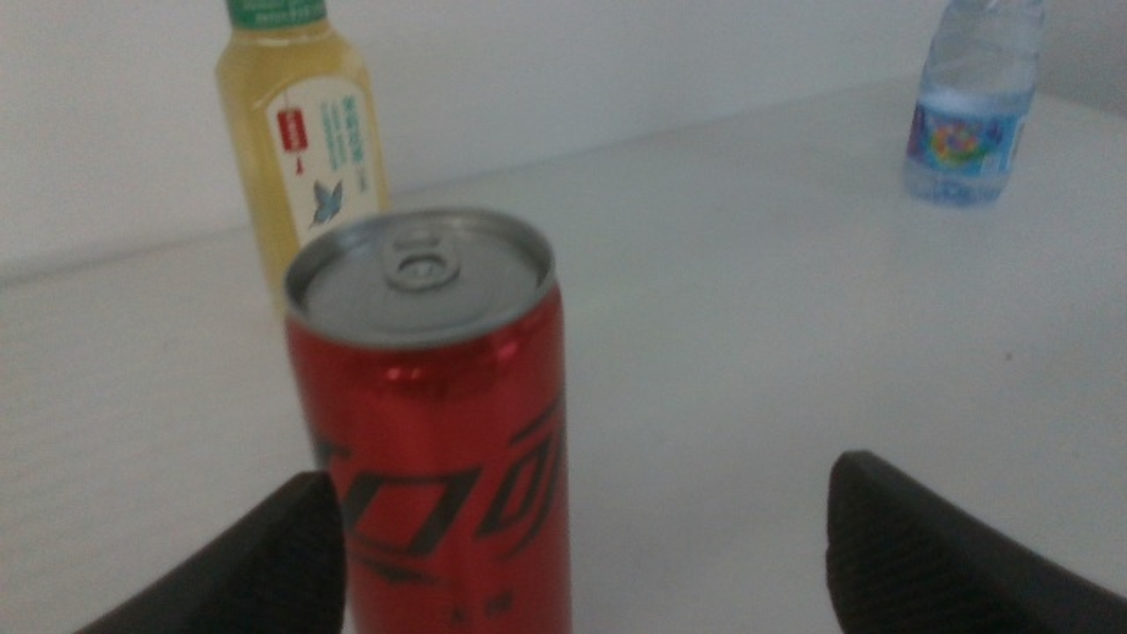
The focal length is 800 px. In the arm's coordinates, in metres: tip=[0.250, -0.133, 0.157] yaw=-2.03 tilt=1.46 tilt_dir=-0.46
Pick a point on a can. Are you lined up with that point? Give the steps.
Can: at (441, 439)
Where the gripper would land if lowered vertically: below the image
Offset right in the image: about -0.028 m
Offset up in the image: about 0.033 m
Image right, in the arm's axes = (cos(yaw), sin(yaw)) = (cos(-2.03), sin(-2.03)) = (-0.443, -0.896)
Image up, in the arm's axes = (-sin(yaw), cos(yaw)) = (0.896, -0.443)
Move = offset right * image right + offset up * image up = -0.028 * (-0.443, -0.896) + 0.033 * (0.896, -0.443) = (0.042, 0.010) m
New position = tip + move = (0.250, -0.133) + (0.042, 0.010) = (0.292, -0.123) m
Length of the move = sqrt(0.042^2 + 0.010^2) = 0.043 m
Lined up (within 0.02 m)? 0.043 >= 0.02, so no
